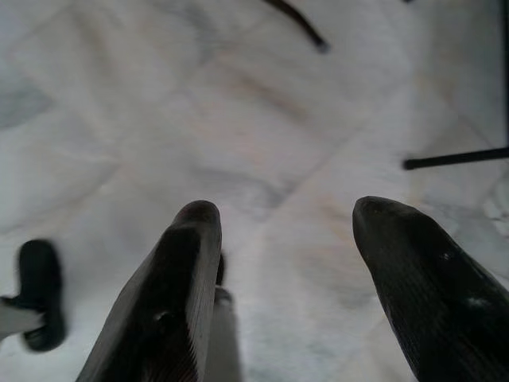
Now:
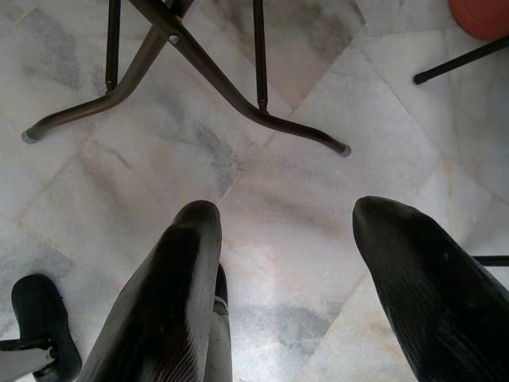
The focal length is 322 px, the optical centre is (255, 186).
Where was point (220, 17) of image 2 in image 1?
out of view
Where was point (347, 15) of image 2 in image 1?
out of view
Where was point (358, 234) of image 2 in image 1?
on the gripper
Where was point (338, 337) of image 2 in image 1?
[289, 212]
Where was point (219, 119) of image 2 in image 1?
[209, 0]
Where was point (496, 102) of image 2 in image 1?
[485, 34]
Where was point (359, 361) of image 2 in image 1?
[305, 237]
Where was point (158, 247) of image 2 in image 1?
on the gripper
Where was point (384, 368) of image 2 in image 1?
[328, 247]
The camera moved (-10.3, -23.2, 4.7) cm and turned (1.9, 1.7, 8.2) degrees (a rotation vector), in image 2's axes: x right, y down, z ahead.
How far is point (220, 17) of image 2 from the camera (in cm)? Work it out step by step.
Same point in image 1: out of view, so can't triangulate
Depth by eye ≈ 70.7 cm
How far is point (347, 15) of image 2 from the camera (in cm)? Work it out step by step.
Same point in image 1: out of view, so can't triangulate
Depth by eye ≈ 76.8 cm
